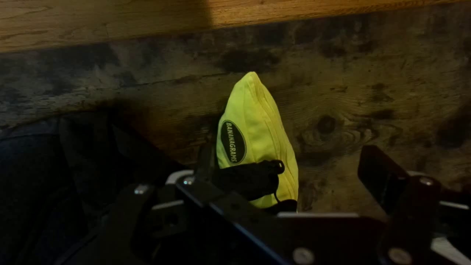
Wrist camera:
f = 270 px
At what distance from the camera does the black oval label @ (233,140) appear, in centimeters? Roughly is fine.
roughly 29 centimeters

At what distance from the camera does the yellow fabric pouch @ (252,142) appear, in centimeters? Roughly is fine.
roughly 28 centimeters

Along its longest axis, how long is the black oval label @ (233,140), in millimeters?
roughly 48 millimeters

